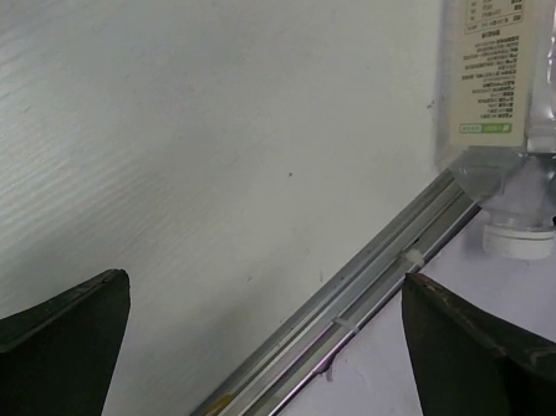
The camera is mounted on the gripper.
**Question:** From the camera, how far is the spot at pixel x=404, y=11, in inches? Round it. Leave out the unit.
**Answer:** 11

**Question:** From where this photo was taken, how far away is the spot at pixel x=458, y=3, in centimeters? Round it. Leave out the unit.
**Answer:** 29

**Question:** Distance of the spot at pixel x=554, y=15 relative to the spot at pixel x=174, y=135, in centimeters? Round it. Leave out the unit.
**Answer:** 20

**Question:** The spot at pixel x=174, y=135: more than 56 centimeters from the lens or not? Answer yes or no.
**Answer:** no

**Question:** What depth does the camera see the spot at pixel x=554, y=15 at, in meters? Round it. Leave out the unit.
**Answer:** 0.25

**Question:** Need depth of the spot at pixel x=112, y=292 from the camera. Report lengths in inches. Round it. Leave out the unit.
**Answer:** 5

